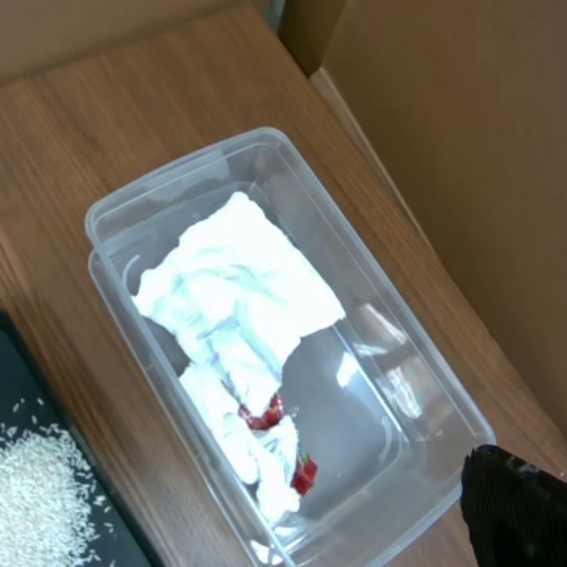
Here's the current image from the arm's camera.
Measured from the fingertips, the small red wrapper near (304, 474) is thirty-five centimetres away.
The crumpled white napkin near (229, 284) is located thirty-six centimetres from the end effector's fingertips.
